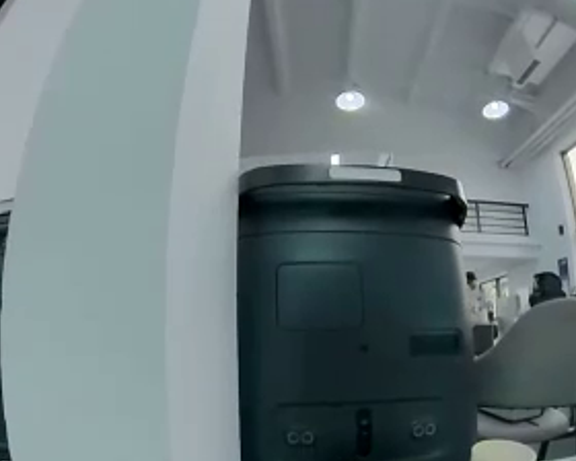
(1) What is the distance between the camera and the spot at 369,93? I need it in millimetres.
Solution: 5812 millimetres
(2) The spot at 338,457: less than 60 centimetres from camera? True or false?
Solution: true
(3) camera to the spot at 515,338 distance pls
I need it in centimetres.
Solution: 60.1 centimetres
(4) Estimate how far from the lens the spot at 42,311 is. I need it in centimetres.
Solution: 24.6 centimetres
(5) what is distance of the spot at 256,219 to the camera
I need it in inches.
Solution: 22.7 inches
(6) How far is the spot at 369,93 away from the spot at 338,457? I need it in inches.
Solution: 248.5 inches
